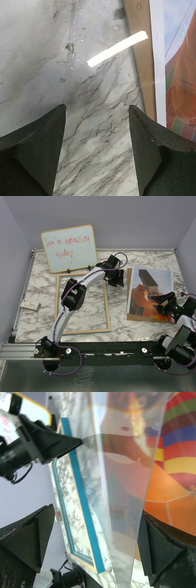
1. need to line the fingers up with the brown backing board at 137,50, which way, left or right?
Right
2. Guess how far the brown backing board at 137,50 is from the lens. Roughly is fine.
17 centimetres
